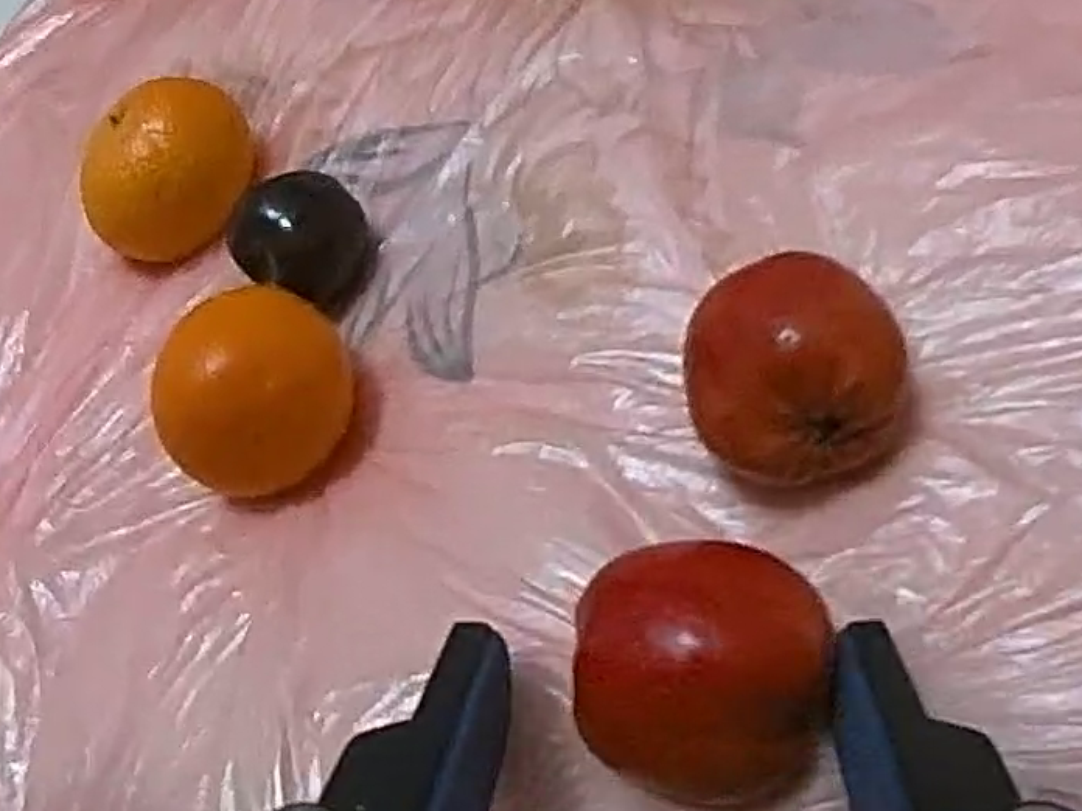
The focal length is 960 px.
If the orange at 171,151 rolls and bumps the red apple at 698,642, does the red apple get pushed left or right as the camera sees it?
Right.
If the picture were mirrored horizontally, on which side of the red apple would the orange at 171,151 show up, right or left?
Right.
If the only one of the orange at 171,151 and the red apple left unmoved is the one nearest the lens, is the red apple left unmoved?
Yes.
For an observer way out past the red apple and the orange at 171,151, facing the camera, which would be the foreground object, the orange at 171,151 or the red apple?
The orange.
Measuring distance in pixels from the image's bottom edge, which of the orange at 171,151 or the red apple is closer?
The red apple.
